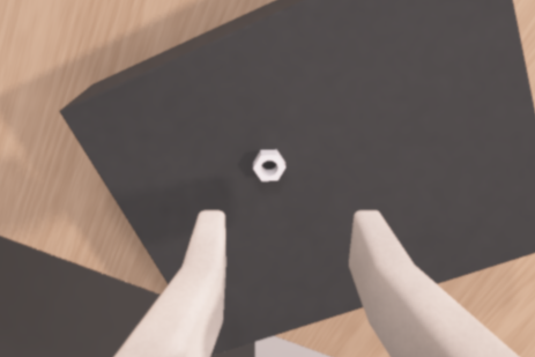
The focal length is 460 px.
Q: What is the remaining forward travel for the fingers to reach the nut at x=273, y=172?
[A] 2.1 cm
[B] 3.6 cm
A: [B] 3.6 cm
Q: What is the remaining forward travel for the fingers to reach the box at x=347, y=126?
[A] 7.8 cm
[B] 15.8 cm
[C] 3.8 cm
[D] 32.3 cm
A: [C] 3.8 cm
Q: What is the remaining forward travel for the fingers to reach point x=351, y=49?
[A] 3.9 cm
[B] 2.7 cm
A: [A] 3.9 cm
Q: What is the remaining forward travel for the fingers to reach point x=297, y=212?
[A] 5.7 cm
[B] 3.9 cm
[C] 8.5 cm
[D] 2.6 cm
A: [B] 3.9 cm
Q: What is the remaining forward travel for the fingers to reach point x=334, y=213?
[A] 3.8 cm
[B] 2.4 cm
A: [A] 3.8 cm
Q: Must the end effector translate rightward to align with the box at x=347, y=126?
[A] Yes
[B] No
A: [A] Yes
